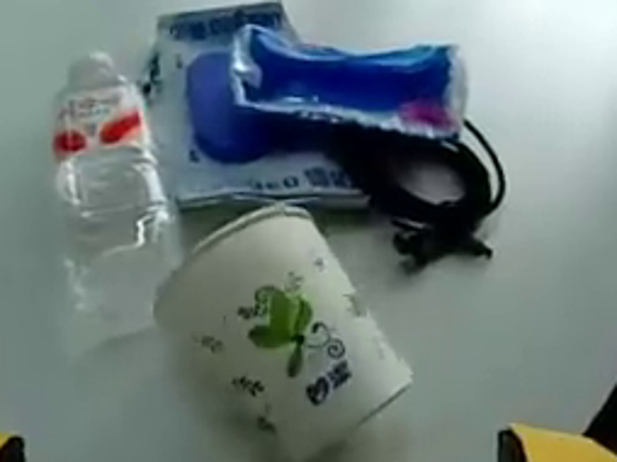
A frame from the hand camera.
- If the lens is focused on the blue plastic packet at pixel 404,91, should I tell the photographer to turn the focus nearer or farther to sharpen the paper cup?
- nearer
- Which of the blue plastic packet at pixel 404,91 or the paper cup could the wrist camera touch with a shorter straight move?
- the paper cup
- If the photo is flipped horizontally, on which side of the bottle at pixel 117,217 would the paper cup appear: left or right?
- left
- To switch this shot from landscape to portrait, suppose you rotate it a quarter turn to the right, clockwise. Would the paper cup then sit below or above the blue plastic packet at pixel 404,91?
- above
- Does dragging the bottle at pixel 117,217 leftward take it away from the middle of the image?
- yes
- Which is nearer to bumping into the top border of the picture: the paper cup or the bottle at pixel 117,217?
- the bottle
